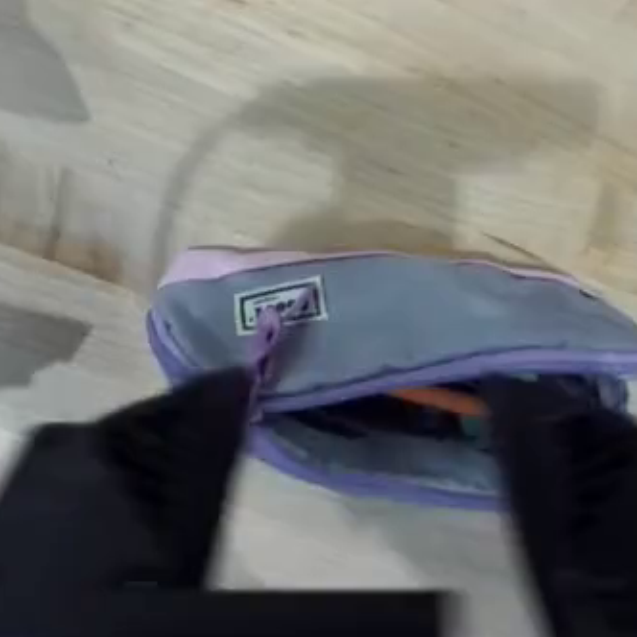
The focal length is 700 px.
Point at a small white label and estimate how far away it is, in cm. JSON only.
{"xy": [277, 296], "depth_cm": 30.2}
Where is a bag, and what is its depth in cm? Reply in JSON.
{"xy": [371, 332], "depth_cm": 28.4}
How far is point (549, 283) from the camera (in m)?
0.325
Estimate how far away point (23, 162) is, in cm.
33.2
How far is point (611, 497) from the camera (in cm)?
12.9
